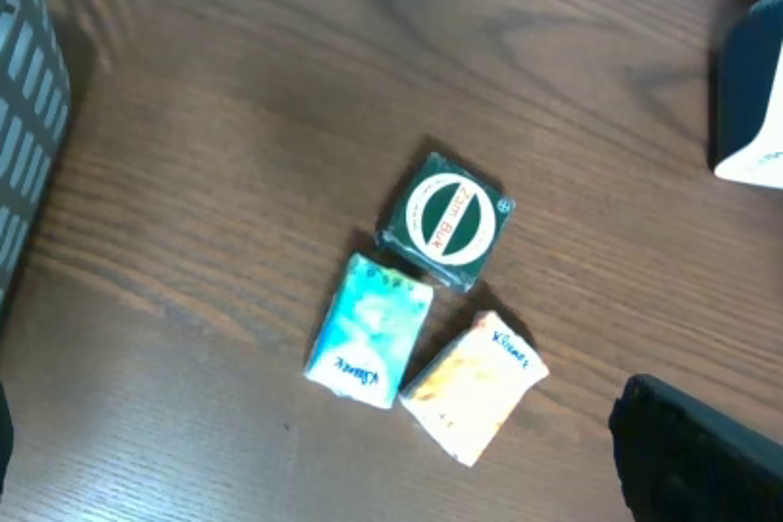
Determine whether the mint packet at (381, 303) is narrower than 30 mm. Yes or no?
no
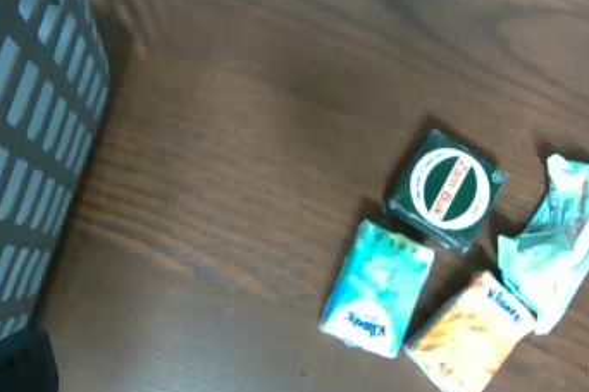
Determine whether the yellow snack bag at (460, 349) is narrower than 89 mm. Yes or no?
yes
